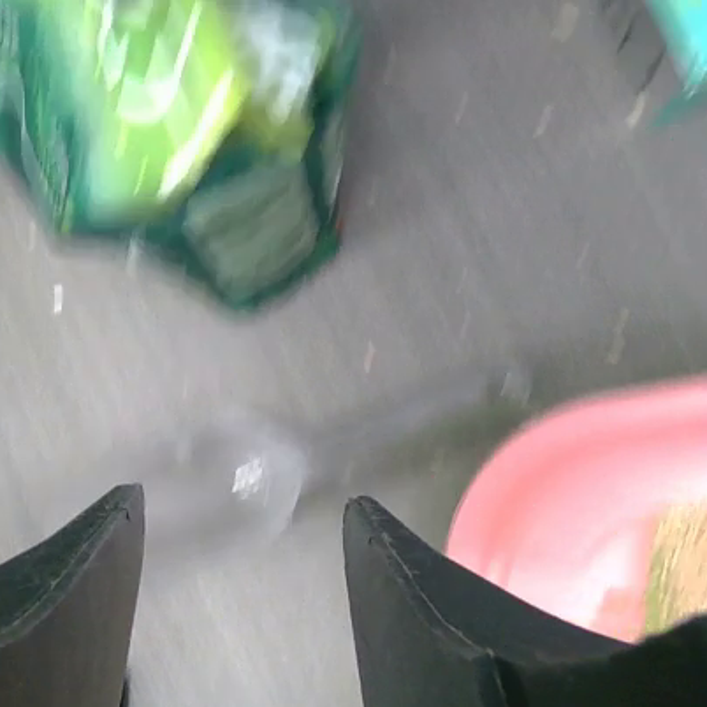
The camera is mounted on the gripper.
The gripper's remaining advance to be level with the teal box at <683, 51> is 210 millimetres.
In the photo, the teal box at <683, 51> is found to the right of the gripper.
